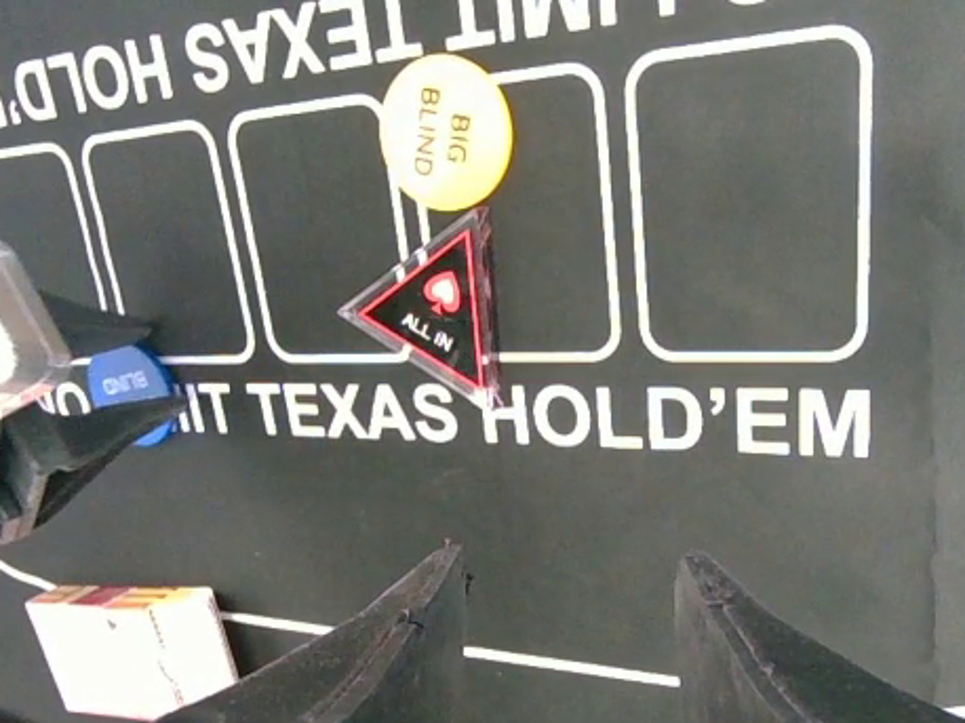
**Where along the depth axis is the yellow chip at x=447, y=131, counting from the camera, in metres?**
0.27 metres

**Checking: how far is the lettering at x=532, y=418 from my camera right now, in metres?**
0.30 metres

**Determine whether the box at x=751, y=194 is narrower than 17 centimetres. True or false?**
true

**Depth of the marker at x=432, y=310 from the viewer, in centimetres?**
29 centimetres

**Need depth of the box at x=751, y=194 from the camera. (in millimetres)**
249 millimetres

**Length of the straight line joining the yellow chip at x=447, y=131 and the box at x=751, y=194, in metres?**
0.10 metres

